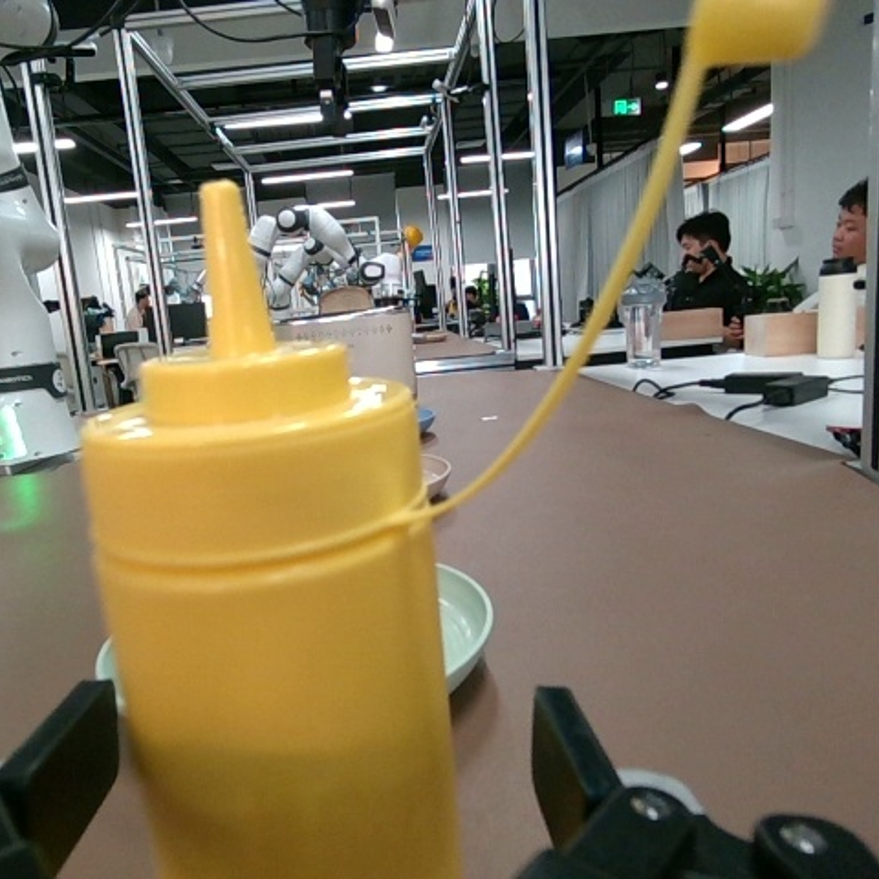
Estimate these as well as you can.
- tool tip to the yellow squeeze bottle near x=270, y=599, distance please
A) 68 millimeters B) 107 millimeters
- A) 68 millimeters
